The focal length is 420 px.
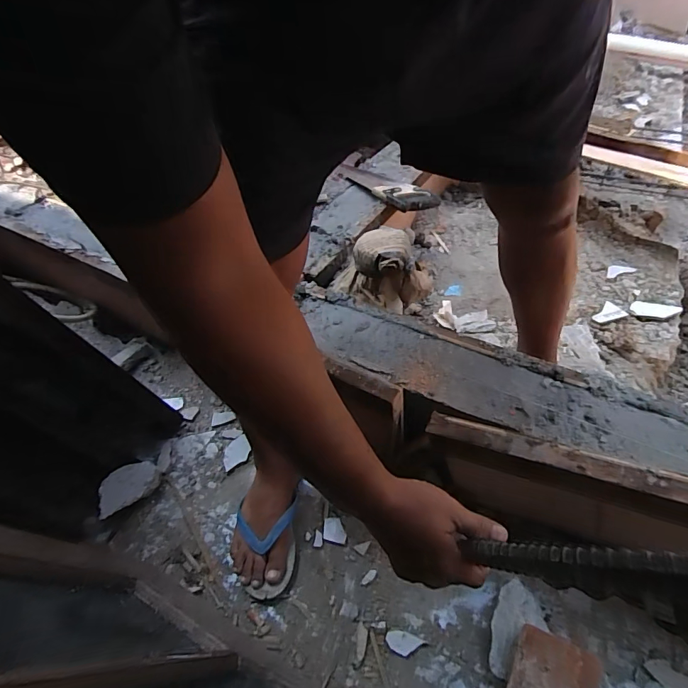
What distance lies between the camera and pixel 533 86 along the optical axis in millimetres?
443

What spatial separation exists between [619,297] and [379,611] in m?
0.914

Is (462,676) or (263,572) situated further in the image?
(263,572)

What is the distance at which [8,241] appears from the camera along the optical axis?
130.1 centimetres

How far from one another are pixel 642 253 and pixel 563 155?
866 mm

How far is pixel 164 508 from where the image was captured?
0.770 m

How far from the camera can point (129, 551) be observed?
0.723m

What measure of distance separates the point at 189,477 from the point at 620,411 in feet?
2.443

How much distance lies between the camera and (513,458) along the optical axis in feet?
1.730

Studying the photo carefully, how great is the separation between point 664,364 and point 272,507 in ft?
2.997

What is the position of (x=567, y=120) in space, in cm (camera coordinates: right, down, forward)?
(25.2, -25.2, 47.4)

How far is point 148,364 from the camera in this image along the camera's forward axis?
102.6 cm

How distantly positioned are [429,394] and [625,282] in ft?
2.452

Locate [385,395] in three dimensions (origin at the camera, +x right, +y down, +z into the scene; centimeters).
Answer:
(6.2, 7.7, 62.7)

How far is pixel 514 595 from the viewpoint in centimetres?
58.5

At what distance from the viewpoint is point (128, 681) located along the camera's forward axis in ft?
1.079

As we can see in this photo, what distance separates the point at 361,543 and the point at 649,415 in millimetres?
477

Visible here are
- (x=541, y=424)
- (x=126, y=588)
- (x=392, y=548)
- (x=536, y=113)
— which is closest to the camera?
(x=392, y=548)

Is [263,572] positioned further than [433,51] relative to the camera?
Yes

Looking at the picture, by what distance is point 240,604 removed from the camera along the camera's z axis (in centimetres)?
65.0

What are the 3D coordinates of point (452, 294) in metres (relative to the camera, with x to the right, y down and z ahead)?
(0.288, -0.131, 1.120)

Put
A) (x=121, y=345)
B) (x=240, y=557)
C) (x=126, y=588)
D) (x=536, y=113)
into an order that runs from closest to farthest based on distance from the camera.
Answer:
(x=536, y=113), (x=126, y=588), (x=240, y=557), (x=121, y=345)

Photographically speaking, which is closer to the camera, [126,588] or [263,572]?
[126,588]
